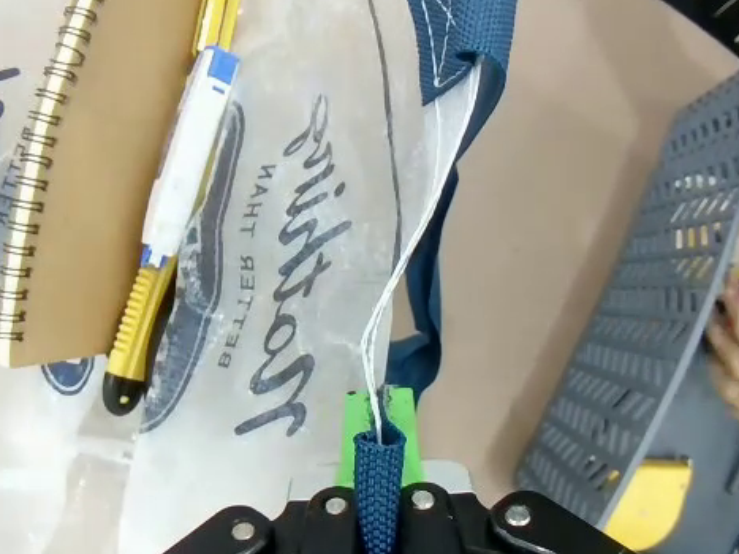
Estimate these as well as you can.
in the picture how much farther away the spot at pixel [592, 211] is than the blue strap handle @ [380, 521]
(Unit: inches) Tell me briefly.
10.1 inches.
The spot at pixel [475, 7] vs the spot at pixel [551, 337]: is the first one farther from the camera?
No
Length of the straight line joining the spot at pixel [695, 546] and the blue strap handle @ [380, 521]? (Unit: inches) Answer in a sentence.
That's roughly 15.6 inches.
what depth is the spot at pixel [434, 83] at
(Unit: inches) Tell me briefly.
Looks like 5.8 inches.
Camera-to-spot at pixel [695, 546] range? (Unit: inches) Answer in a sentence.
It's about 14.4 inches away.
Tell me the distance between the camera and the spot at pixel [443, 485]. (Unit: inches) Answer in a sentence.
Its depth is about 4.8 inches.
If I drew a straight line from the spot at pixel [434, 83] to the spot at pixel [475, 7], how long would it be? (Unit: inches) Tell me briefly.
Somewhere around 1.0 inches.
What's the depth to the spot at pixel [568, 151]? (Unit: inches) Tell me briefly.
Approximately 14.4 inches.
